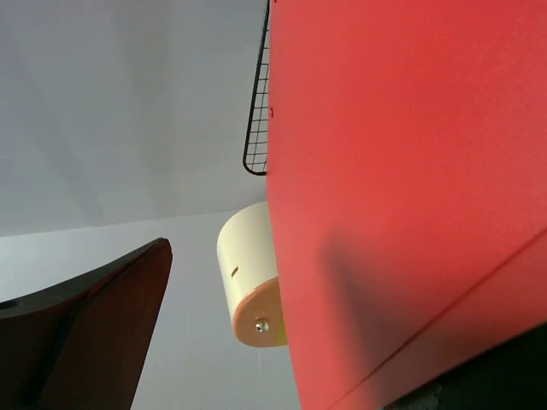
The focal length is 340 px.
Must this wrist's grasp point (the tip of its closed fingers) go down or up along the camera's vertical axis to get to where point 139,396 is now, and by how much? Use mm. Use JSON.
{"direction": "down", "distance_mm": 466}

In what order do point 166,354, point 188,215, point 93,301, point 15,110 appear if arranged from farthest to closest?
point 188,215 → point 166,354 → point 15,110 → point 93,301

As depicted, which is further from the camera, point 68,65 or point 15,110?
point 15,110

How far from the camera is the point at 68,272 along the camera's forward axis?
933 mm

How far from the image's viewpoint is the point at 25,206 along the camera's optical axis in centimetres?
81.4

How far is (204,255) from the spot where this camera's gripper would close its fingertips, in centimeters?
92.6

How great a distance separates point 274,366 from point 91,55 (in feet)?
2.851

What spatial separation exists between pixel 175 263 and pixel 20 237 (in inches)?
17.27

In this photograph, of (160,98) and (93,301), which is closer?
(93,301)

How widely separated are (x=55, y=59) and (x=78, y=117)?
12.7 centimetres

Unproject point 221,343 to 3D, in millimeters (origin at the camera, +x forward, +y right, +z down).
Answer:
(953, -149, 382)

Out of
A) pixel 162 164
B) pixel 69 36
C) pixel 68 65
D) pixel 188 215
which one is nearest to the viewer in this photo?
pixel 69 36

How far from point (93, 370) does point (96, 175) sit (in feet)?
2.531

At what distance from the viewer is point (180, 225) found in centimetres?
106.2

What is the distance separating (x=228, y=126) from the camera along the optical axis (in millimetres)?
708

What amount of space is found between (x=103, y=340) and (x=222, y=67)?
54.3 centimetres

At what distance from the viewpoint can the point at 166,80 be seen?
55.7cm

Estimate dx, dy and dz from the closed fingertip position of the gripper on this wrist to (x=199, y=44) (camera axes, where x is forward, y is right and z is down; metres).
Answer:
(0.357, -0.107, -0.268)

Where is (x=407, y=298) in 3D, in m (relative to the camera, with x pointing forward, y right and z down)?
(0.088, 0.035, 0.023)

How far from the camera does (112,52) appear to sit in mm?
485

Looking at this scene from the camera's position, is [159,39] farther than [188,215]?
No

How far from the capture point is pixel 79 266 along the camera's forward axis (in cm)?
94.6

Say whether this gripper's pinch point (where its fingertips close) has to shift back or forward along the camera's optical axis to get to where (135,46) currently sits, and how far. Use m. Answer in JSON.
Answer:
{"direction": "forward", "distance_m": 0.336}

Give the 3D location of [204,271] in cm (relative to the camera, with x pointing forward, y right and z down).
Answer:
(102.4, -21.1, 18.7)

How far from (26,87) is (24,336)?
1.945 feet

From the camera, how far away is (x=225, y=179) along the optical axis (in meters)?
0.918

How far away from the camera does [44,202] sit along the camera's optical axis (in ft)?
2.667
